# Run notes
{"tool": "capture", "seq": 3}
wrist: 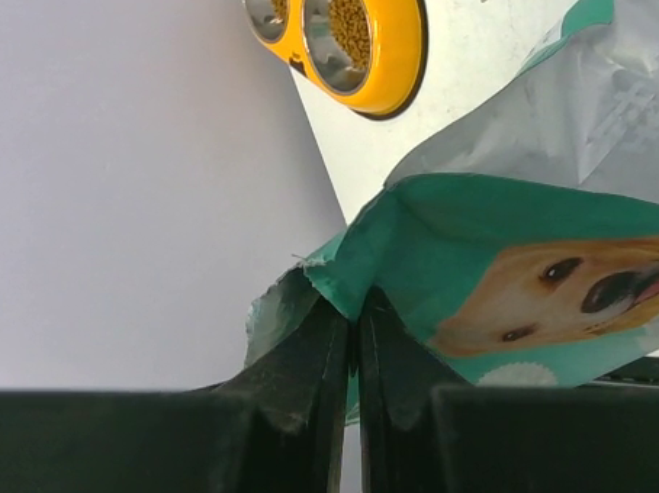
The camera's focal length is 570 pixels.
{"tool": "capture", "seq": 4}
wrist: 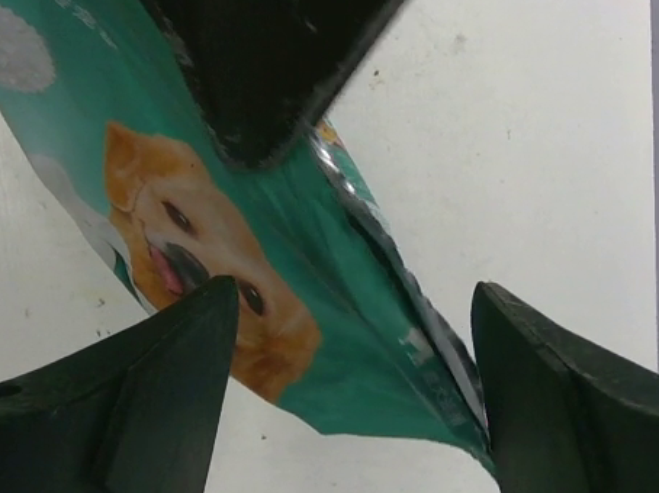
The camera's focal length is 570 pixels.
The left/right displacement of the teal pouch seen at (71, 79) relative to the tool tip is 3.8 inches to the left.
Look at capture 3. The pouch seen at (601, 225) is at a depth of 6.2 inches.
